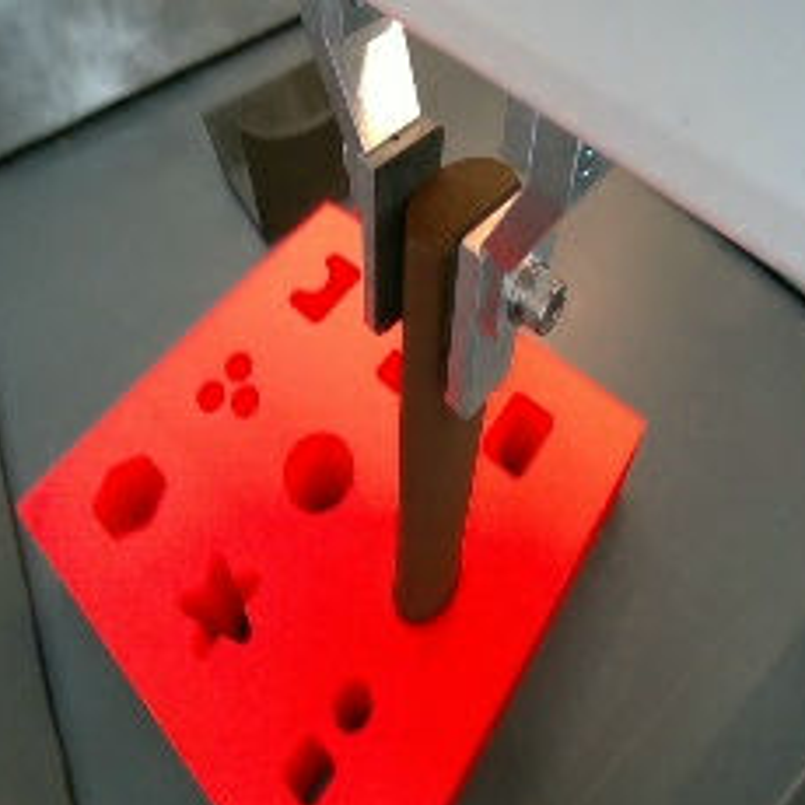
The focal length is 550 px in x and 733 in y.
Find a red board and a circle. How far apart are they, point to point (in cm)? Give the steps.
Red board: at (229, 526), depth ≈ 26.4 cm
Circle: at (316, 470), depth ≈ 29.8 cm
Gap in the image plane ≈ 4.2 cm
Depth gap = 29.8 - 26.4 = 3.4 cm
Straight-line distance = √(gap in the image plane² + depth gap²) = √(4.2² + 3.4²) = 5.4 cm
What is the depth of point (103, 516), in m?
0.276
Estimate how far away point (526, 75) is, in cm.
7.6
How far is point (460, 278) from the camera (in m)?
0.118
